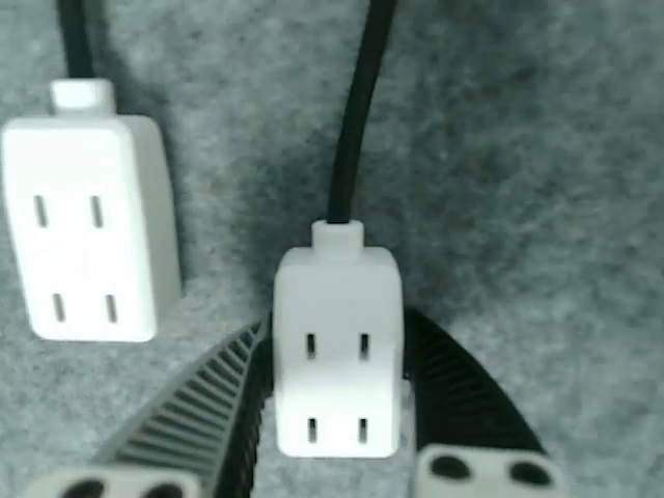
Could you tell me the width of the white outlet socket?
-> 1 inch.
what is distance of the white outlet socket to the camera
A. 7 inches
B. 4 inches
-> B
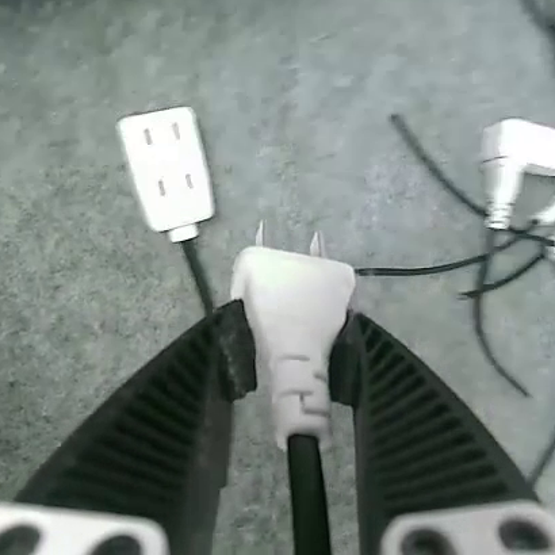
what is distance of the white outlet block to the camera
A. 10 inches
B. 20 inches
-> A
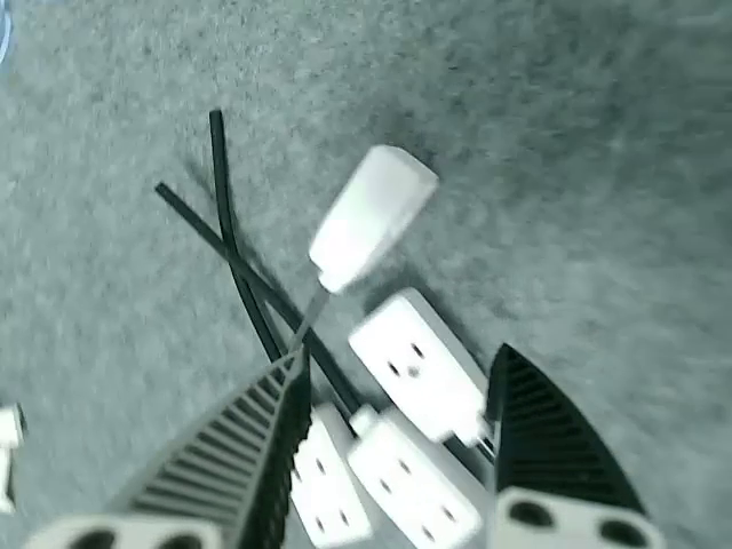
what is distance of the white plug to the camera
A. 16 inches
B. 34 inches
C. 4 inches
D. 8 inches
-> D
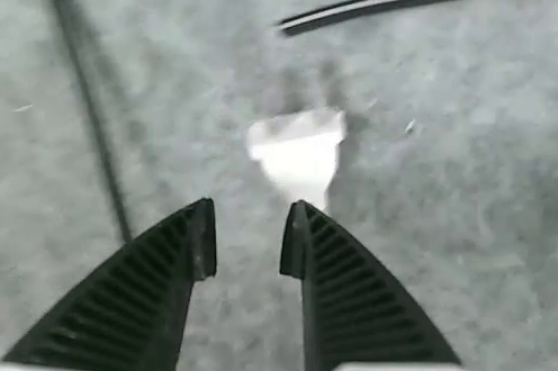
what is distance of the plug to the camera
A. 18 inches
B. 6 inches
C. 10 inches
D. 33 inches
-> B
